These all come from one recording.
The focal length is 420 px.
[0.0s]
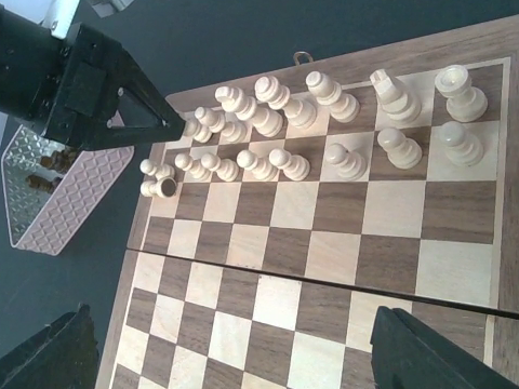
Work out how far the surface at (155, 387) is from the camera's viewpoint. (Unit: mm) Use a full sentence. The estimated depth of the surface at (155, 387) from the camera is 292 millimetres.
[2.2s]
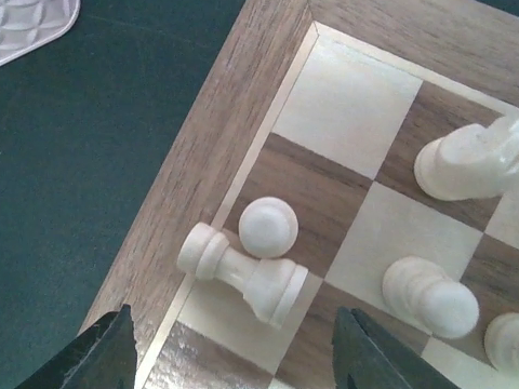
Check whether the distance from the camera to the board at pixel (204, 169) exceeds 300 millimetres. No.
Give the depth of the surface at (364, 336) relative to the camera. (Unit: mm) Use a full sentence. The surface at (364, 336) is at a depth of 77 millimetres.
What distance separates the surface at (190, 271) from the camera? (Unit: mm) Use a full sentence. In camera coordinates, the surface at (190, 271) has a depth of 114 millimetres.
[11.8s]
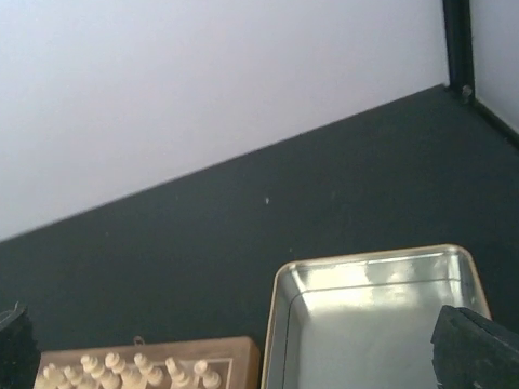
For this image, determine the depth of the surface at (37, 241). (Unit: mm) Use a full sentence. Along the camera's viewing axis, the surface at (37, 241) is 780 millimetres out.
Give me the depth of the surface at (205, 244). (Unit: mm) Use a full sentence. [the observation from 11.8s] The distance between the lens and the surface at (205, 244) is 604 millimetres.
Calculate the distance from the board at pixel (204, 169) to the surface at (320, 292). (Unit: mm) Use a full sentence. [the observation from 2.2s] In the real scene, the board at pixel (204, 169) and the surface at (320, 292) are separated by 46 millimetres, point to point.
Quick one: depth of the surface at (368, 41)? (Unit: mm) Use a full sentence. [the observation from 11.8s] The estimated depth of the surface at (368, 41) from the camera is 680 millimetres.
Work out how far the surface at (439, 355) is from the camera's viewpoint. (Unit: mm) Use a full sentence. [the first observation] The distance between the lens and the surface at (439, 355) is 71 millimetres.
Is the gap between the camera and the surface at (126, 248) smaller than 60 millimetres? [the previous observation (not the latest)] No.
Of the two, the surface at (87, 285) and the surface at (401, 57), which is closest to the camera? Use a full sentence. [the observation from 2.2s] Looking at the surface at (87, 285) and the surface at (401, 57), what sits nearer the lens is the surface at (401, 57).
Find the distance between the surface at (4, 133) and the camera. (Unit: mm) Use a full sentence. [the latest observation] Seen from the camera, the surface at (4, 133) lies at a depth of 717 millimetres.
